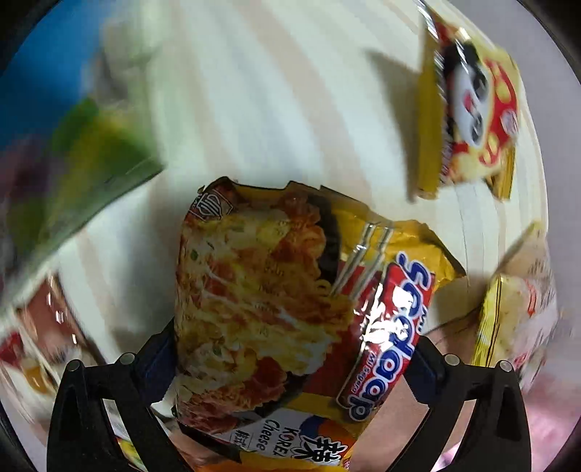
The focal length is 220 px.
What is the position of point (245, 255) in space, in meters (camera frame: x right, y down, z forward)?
(-0.013, 0.002, 0.067)

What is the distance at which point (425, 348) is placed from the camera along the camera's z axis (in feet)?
0.236

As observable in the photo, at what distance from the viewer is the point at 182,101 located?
0.102 metres

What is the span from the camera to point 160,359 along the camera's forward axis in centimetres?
6.9

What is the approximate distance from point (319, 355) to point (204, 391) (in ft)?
0.144

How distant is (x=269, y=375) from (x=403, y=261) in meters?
0.056

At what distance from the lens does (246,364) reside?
63mm

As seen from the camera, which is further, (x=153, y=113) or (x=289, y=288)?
(x=153, y=113)

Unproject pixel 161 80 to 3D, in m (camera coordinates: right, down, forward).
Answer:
(-0.086, -0.111, 0.099)

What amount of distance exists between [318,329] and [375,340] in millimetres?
19

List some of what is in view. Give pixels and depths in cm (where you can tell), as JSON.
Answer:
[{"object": "yellow packet", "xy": [508, 320]}, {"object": "panda packet", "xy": [472, 120]}, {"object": "Sedaap noodle packet", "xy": [291, 312], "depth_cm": 6.4}]

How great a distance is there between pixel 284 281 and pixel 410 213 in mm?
92

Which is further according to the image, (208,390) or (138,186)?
(138,186)

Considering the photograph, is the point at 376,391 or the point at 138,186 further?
the point at 138,186

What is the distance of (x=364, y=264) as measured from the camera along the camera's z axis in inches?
2.48

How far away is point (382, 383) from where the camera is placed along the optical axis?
2.47 inches

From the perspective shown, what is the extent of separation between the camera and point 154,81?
0.099m

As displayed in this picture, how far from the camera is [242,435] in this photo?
6.1 cm
